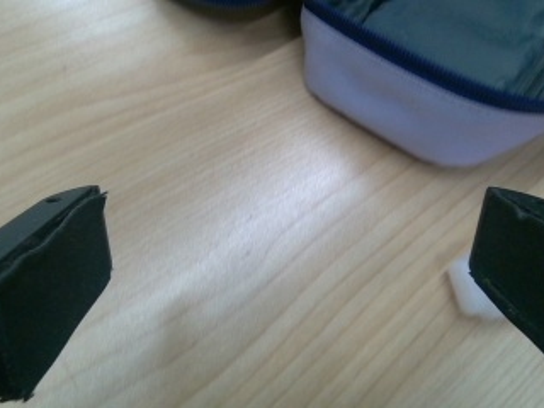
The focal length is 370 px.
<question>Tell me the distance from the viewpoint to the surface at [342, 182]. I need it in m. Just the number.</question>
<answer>0.165</answer>
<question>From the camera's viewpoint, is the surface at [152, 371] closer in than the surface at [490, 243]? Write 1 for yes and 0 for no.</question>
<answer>0</answer>
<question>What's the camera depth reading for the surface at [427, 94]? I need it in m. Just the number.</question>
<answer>0.143</answer>
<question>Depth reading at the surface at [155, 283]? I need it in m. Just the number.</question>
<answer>0.142</answer>
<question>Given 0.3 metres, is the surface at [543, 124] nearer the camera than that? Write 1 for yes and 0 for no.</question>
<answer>1</answer>
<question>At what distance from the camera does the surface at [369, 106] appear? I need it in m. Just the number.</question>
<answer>0.161</answer>
